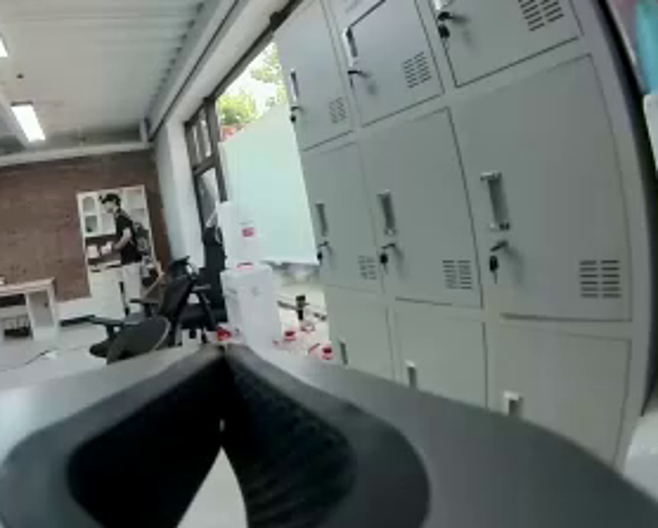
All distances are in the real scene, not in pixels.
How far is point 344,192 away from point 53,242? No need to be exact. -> 4.4 m
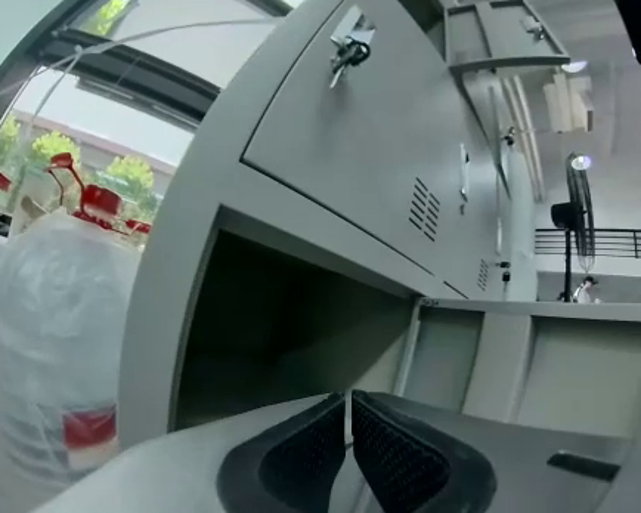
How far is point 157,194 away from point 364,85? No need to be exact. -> 0.8 m
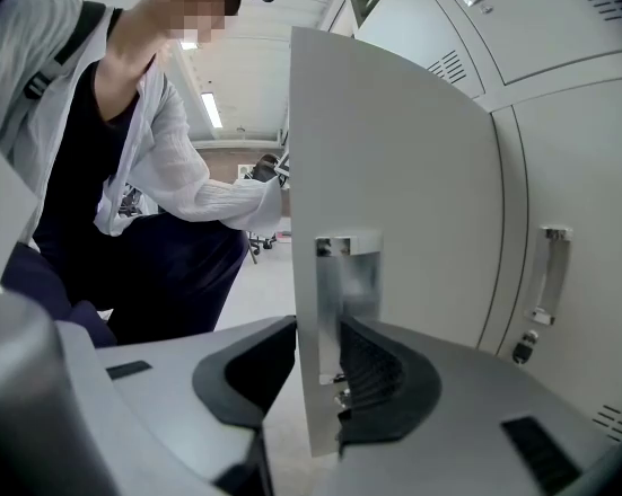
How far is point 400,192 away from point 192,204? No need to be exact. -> 0.3 m
